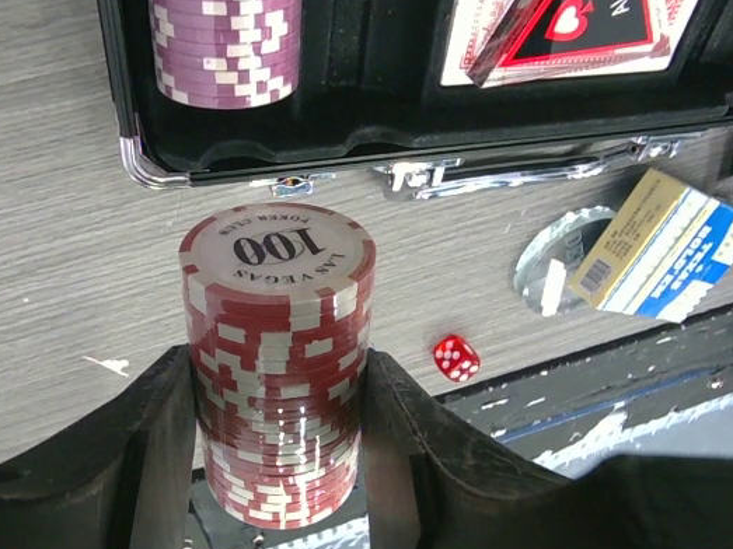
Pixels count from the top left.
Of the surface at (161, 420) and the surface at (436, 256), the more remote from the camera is the surface at (436, 256).
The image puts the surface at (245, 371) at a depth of 4.3 inches.
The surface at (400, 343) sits 12.8 inches from the camera.
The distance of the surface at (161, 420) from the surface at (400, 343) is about 9.6 inches.
